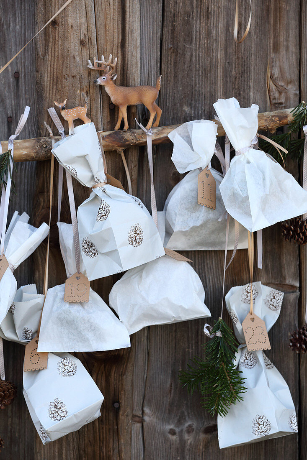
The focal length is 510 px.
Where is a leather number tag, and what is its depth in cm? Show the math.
Pixel: (206, 189)
Edge pixels: (205, 168), (207, 207)
Size in the image = sqrt((207 - 205)^2 + (207 - 168)^2) = 39 px
True size ≈ 5.3 cm
Distance = focal length * true size / size in the image = 510 * 5.3 / 39 = 69.3 cm
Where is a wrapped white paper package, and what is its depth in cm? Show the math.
Pixel: (259, 376)
Edge pixels: (255, 284), (257, 440)
Size in the image = sqrt((257 - 255)^2 + (440 - 284)^2) = 156 px
True size ≈ 21.5 cm
Distance = focal length * true size / size in the image = 510 * 21.5 / 156 = 70.3 cm
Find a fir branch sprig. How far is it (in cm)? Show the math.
Pixel: (216, 373)
Edge pixels: (212, 414), (220, 318)
Size in the image = sqrt((220 - 212)^2 + (414 - 318)^2) = 96 px
True size ≈ 13.0 cm
Distance = focal length * true size / size in the image = 510 * 13.0 / 96 = 69.1 cm
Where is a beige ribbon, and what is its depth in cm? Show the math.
Pixel: (47, 248)
Edge pixels: (38, 336), (49, 127)
Size in the image = sqrt((49 - 38)^2 + (336 - 127)^2) = 209 px
True size ≈ 29.3 cm
Distance = focal length * true size / size in the image = 510 * 29.3 / 209 = 71.5 cm
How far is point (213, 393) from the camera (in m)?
0.69
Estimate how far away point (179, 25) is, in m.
0.75
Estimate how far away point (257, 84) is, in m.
0.75
